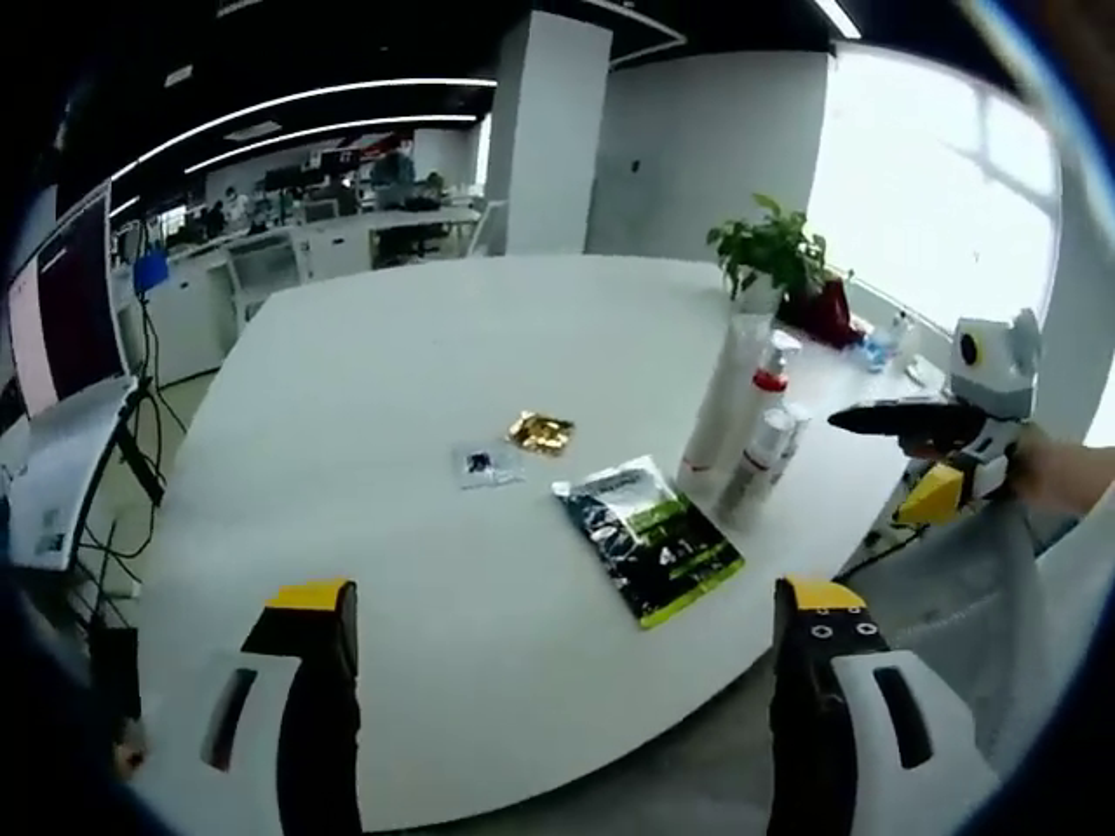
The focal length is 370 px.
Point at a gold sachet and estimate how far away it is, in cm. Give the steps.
Location: (542, 431)
Endpoints: (511, 426), (568, 441)
Size in pixels = √((568 - 511)² + (441 - 426)²) = 59 px
Actual size ≈ 6.8 cm
Depth = focal length × actual size / size in pixels = 370 × 6.8 / 59 = 42.6 cm
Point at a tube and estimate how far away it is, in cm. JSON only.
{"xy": [723, 392], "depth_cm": 29.0}
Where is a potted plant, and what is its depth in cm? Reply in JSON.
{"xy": [772, 253], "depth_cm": 79.6}
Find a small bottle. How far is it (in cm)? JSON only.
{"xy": [751, 467], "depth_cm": 28.1}
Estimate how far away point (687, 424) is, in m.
0.456
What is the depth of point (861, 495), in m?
0.365
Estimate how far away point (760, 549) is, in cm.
30.1
